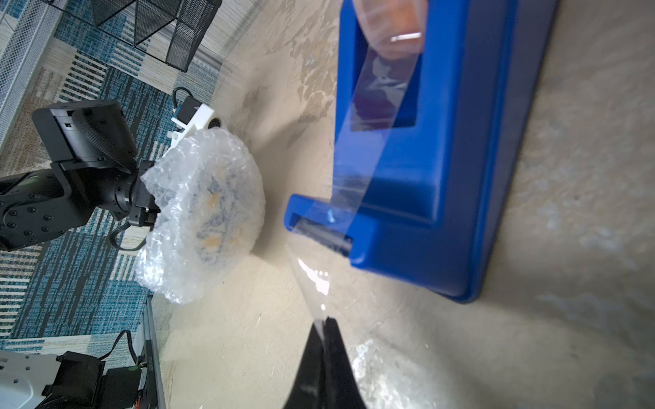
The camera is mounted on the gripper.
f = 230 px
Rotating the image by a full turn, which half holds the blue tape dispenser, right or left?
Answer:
right
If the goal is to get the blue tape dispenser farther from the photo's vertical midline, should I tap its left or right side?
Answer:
left
